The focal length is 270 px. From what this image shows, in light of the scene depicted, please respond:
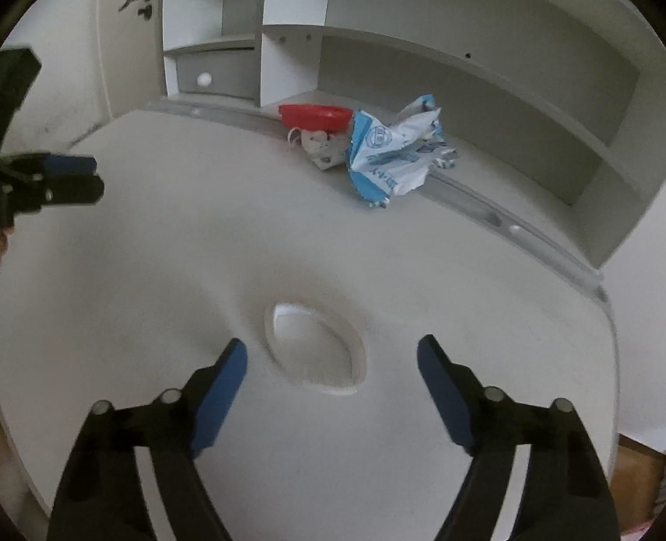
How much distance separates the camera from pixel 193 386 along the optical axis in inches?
2.92

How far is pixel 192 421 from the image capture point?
5.9cm

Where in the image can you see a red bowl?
[316,116]

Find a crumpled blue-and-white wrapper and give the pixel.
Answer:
(395,157)

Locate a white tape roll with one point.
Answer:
(316, 350)

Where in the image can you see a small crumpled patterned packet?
(320, 149)

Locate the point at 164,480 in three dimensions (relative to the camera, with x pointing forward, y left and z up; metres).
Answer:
(0.037, 0.037, -0.046)

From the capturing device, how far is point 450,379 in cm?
7.8

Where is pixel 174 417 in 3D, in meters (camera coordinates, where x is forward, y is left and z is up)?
(0.059, 0.045, -0.042)

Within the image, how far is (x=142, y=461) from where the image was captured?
3.43 inches

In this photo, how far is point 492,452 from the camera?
1.81 inches

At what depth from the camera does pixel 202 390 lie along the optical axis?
0.240 feet

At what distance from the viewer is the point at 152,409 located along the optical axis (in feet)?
0.197

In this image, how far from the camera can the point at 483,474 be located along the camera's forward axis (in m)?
0.040

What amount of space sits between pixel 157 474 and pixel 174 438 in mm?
14
